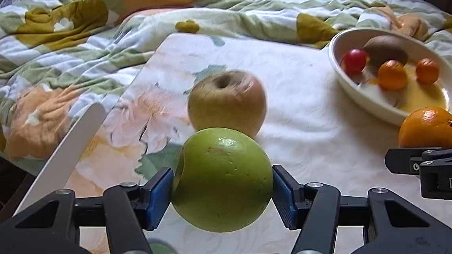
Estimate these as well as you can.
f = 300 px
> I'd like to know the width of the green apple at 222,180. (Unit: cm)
approx. 4.3 centimetres
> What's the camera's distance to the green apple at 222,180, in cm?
approx. 11.8 centimetres
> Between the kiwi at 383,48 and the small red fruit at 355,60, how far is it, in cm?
approx. 4.7 centimetres
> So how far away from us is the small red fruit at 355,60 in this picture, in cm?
approx. 33.3 centimetres
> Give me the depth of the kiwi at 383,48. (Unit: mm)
approx. 332 millimetres
